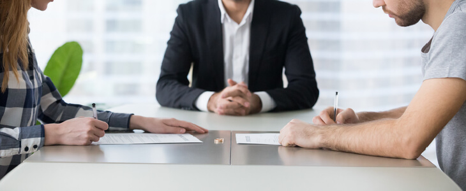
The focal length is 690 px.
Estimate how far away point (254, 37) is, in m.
2.631
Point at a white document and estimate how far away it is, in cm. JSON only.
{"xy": [145, 138], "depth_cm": 170.7}
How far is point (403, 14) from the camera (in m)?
1.755
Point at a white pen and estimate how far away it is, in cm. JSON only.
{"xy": [335, 106], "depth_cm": 177.2}
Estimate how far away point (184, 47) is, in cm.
263.7
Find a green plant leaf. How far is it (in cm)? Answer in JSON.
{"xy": [65, 67], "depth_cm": 265.5}
